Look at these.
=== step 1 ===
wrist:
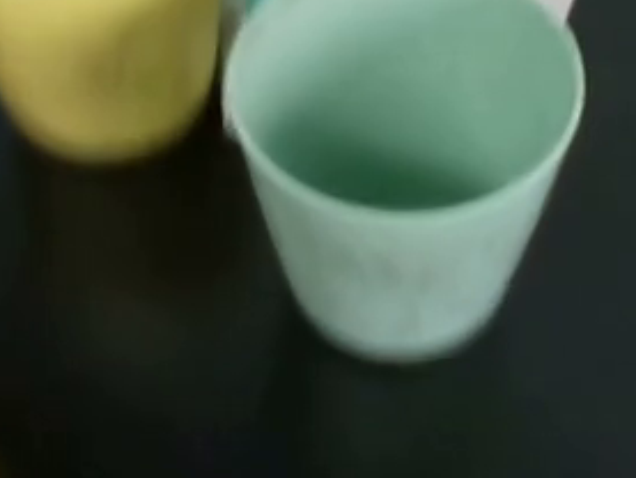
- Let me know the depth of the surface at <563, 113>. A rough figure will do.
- Looks like 314 mm.
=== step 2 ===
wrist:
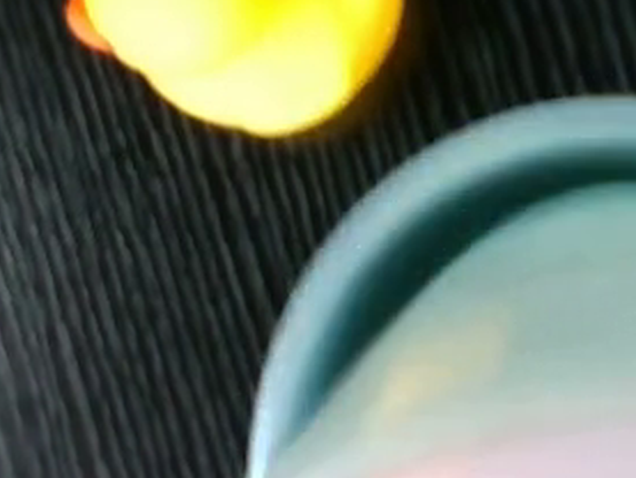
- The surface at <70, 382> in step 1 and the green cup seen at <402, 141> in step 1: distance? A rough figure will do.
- roughly 107 mm
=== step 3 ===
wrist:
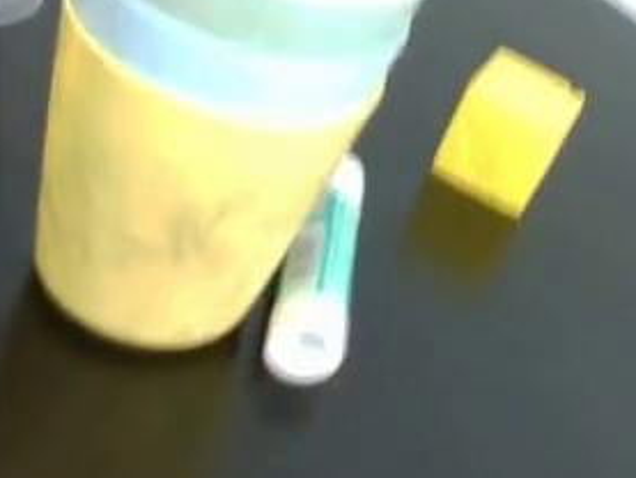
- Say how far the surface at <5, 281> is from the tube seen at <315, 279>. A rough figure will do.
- About 73 mm, straight-line.
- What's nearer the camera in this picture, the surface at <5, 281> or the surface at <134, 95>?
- Going with the surface at <134, 95>.
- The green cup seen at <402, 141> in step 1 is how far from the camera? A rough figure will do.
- Maybe 380 mm.
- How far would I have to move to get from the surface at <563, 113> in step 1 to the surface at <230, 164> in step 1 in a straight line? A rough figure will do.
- Around 123 mm.
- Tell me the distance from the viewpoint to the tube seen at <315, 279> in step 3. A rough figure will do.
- Depth: 346 mm.
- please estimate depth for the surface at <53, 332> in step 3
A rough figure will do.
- Roughly 329 mm from the viewpoint.
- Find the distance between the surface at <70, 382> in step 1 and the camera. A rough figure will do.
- That's 364 mm.
